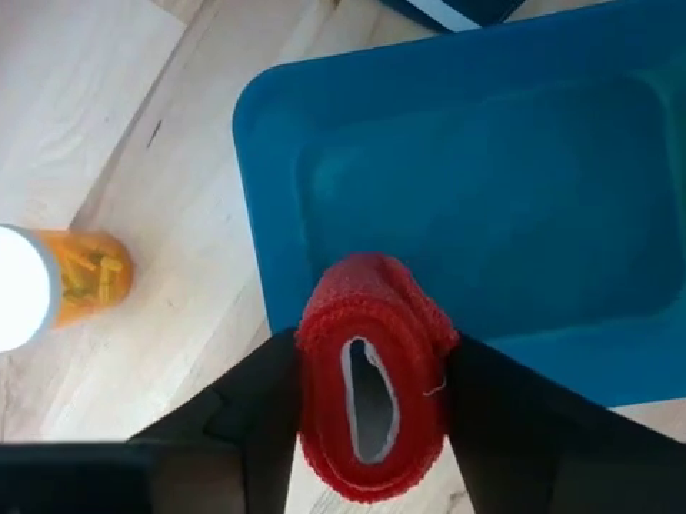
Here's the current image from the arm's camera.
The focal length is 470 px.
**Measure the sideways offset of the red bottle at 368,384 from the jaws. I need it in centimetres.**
About 0.3 centimetres left.

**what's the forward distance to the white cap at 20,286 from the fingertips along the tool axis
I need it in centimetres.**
I'd say 4.9 centimetres.

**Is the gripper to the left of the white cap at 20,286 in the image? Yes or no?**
no

